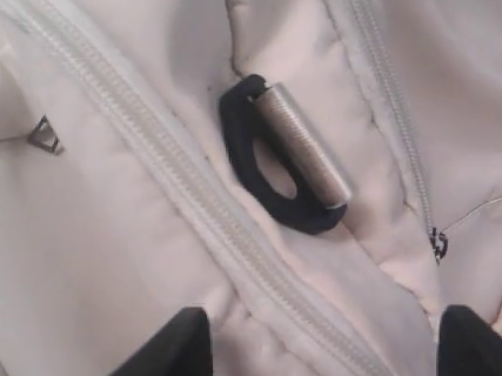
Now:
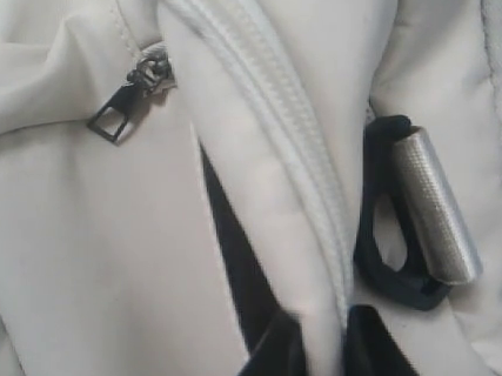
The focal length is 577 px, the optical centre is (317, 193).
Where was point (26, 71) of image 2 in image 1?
out of view
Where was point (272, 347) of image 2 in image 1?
on the gripper
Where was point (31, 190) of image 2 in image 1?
out of view
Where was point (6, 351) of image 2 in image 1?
out of view
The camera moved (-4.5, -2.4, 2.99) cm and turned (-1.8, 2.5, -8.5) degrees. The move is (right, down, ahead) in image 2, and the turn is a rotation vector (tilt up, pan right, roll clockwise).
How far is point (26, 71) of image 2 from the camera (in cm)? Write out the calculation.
Same point in image 1: out of view, so can't triangulate
Depth by eye ≈ 19.4 cm
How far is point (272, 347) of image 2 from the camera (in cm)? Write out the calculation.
Same point in image 1: it moves with the camera, so can't triangulate
Depth by eye ≈ 9.8 cm
